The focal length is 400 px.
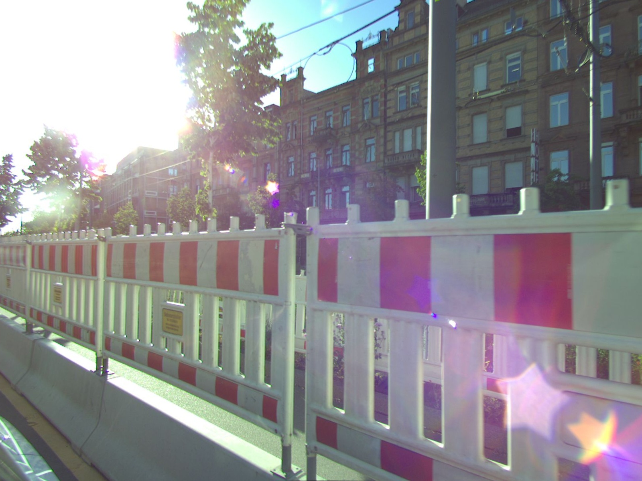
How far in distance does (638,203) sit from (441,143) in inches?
980

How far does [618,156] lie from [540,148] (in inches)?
173

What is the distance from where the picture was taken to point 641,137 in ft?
74.0

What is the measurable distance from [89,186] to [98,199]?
2.00ft

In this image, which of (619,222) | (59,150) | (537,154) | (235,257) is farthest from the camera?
(235,257)

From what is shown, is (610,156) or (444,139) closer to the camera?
(444,139)

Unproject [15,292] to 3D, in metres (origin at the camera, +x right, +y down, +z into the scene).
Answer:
(-3.80, 0.63, 5.07)

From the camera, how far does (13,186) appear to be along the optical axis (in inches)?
865

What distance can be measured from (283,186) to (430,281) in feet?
104

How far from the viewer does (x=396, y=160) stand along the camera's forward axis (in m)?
32.4

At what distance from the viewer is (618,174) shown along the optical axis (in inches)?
915

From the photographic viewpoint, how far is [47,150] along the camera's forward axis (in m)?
14.1

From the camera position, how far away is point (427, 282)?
532 inches

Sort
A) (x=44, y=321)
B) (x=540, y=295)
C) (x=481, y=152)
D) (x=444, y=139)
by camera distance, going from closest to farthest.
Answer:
1. (x=540, y=295)
2. (x=444, y=139)
3. (x=44, y=321)
4. (x=481, y=152)

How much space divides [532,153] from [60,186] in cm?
2498

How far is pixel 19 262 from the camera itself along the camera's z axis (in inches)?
193

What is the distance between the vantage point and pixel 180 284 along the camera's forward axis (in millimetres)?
7000

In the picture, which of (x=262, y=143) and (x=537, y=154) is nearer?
(x=262, y=143)

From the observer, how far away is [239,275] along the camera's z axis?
20.1 metres

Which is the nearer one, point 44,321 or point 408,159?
point 44,321

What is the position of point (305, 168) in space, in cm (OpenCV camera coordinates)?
(-162, -728, 4149)

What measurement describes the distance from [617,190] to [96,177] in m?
26.0

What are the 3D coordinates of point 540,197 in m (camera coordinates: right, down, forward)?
(11.58, -2.20, 20.85)
